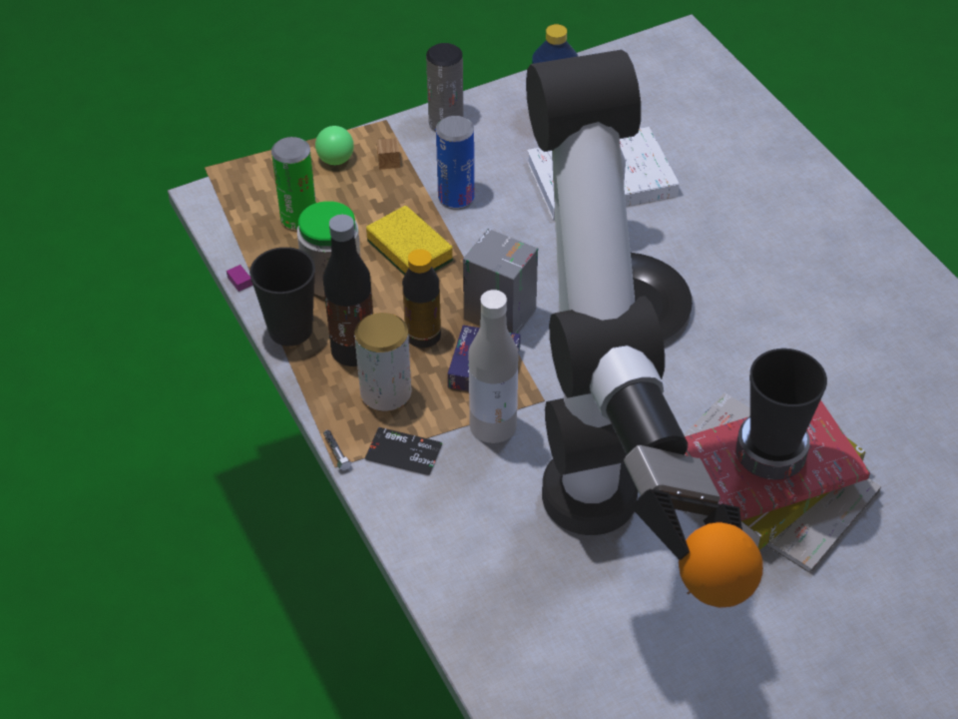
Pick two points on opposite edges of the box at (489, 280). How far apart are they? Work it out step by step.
Actual size ≈ 9.6 cm
Edges: (463, 279), (536, 282)
Size in pixels = √((536 - 463)² + (282 - 279)²) = 73 px
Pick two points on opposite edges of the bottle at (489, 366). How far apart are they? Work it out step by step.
Actual size ≈ 5.7 cm
Edges: (469, 366), (517, 366)
Size in pixels = 517 - 469 = 48 px
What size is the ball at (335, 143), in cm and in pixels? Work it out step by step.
Actual size ≈ 5.5 cm
Edges: (321, 158), (348, 131)
Size in pixels = √((348 - 321)² + (158 - 131)²) = 38 px
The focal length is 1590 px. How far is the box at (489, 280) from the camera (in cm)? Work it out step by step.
Distance from the camera = focal length · actual size / size in pixels = 1590 · 9.6 / 73 = 209.1 cm
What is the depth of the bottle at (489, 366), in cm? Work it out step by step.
Distance from the camera = focal length · actual size / size in pixels = 1590 · 5.7 / 48 = 188.8 cm
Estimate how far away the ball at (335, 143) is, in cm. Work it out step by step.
Distance from the camera = focal length · actual size / size in pixels = 1590 · 5.5 / 38 = 230.1 cm
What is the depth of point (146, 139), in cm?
348.9
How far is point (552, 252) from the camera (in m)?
2.22
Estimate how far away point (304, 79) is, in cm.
362.4
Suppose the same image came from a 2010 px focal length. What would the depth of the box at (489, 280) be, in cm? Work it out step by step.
Distance from the camera = focal length · actual size / size in pixels = 2010 · 9.6 / 73 = 264.3 cm
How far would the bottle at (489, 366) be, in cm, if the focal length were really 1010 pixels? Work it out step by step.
Distance from the camera = focal length · actual size / size in pixels = 1010 · 5.7 / 48 = 119.9 cm
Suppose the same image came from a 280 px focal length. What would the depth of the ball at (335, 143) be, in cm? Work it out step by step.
Distance from the camera = focal length · actual size / size in pixels = 280 · 5.5 / 38 = 40.5 cm
